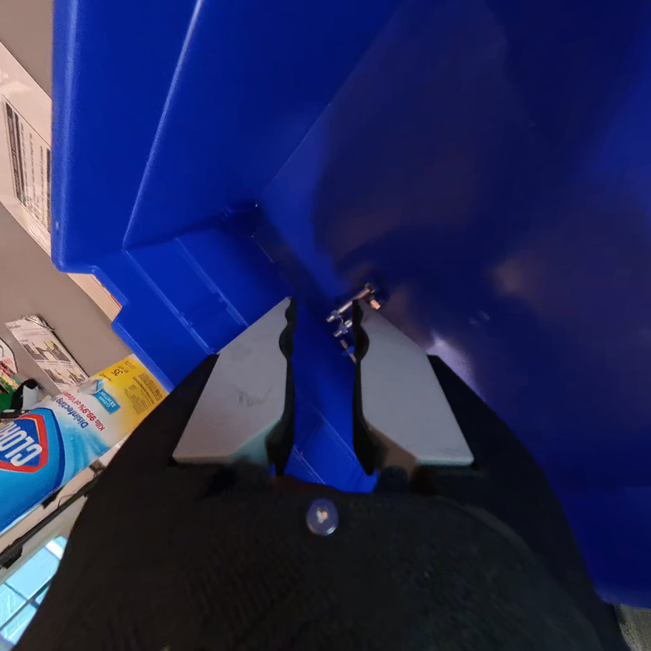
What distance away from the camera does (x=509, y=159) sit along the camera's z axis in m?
0.112

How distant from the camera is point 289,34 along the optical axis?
89 mm

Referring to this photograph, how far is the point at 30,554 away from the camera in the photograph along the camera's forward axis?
4.258 m

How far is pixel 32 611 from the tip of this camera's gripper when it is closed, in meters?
7.083

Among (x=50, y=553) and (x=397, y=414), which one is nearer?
(x=397, y=414)

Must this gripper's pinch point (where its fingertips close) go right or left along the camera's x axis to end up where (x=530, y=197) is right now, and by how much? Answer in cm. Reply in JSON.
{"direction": "right", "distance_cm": 8.6}

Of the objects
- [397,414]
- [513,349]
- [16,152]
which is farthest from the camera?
[16,152]

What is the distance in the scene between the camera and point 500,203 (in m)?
0.120

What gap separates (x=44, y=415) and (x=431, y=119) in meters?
0.406

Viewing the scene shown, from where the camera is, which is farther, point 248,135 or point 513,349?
point 513,349

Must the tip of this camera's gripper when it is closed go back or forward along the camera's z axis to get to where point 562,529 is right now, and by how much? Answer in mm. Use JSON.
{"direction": "back", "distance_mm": 101}

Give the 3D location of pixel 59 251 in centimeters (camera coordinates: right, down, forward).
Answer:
(-10.8, -3.0, 11.1)

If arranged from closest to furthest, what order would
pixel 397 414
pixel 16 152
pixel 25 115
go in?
pixel 397 414 → pixel 25 115 → pixel 16 152

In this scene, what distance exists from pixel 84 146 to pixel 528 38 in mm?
150

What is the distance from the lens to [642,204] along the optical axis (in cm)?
10.1

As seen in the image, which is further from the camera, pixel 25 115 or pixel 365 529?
pixel 25 115

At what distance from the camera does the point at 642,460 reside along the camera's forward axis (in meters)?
0.145

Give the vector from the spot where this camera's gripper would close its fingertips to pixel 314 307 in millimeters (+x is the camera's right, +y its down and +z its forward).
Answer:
(-7, 2, 42)

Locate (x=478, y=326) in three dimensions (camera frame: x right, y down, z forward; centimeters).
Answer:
(8.4, 0.0, 15.0)

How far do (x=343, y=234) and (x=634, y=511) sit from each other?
21.8 cm

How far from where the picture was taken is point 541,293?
129 millimetres

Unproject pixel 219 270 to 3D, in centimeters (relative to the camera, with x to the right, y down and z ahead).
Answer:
(-6.3, -3.3, 16.3)

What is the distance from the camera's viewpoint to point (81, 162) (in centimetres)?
8.5

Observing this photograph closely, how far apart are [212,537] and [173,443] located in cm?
2.7

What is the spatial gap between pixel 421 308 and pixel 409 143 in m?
0.083

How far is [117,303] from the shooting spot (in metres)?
0.331

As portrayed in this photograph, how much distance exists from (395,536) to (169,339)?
0.415 ft
